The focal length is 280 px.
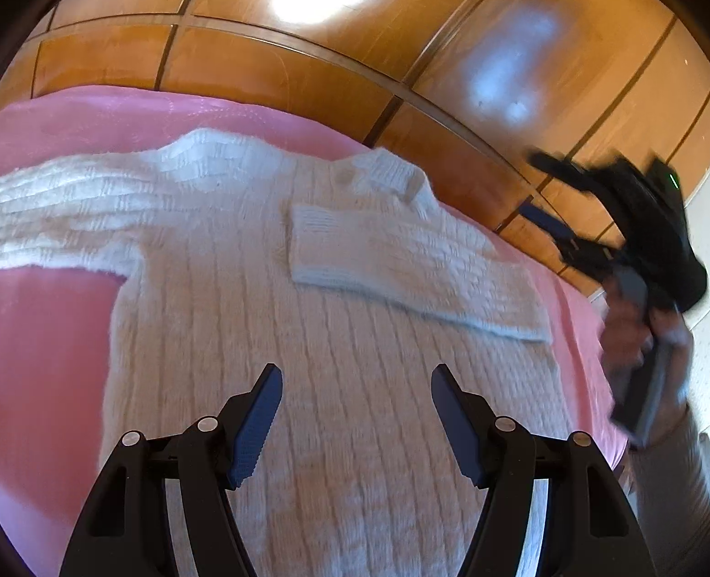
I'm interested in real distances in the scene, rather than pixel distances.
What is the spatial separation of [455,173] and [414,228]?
316 mm

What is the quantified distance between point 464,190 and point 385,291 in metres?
0.474

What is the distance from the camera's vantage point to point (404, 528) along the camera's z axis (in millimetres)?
116

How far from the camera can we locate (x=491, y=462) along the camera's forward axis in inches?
2.33

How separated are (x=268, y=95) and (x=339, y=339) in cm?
44.4

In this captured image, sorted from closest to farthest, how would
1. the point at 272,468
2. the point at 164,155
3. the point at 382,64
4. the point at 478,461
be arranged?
the point at 478,461, the point at 272,468, the point at 164,155, the point at 382,64

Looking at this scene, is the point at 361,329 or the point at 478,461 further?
the point at 361,329

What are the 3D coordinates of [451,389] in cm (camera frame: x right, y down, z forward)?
(3.5, 3.6, 9.2)

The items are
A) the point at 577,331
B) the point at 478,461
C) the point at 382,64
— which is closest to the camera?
the point at 478,461

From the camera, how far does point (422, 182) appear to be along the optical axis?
363mm

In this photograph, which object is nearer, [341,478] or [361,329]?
[341,478]

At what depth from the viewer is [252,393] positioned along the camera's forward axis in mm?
86

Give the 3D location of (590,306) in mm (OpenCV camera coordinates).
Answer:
(1028, 67, 907)

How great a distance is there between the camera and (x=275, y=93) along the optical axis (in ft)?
1.272

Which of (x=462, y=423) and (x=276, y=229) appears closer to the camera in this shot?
(x=462, y=423)

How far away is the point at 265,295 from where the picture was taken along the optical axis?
0.180 meters

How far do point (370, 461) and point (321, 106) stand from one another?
0.510m

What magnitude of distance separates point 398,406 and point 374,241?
6.58 inches

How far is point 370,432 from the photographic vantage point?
151mm

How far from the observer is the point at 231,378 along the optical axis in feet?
0.438

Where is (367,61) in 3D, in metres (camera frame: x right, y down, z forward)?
(0.020, -0.380, 0.359)

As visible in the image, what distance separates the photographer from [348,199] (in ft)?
1.006

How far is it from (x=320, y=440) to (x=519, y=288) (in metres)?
0.377
